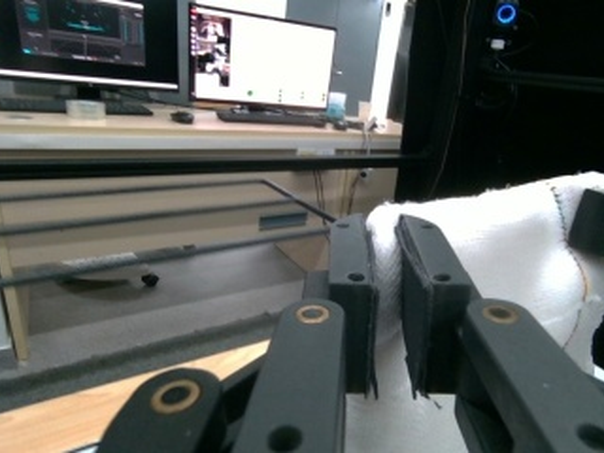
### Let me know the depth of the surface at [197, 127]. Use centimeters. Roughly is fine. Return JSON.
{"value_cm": 140}

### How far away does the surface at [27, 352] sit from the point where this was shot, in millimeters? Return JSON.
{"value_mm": 1362}

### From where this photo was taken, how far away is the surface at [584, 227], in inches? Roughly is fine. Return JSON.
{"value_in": 6}

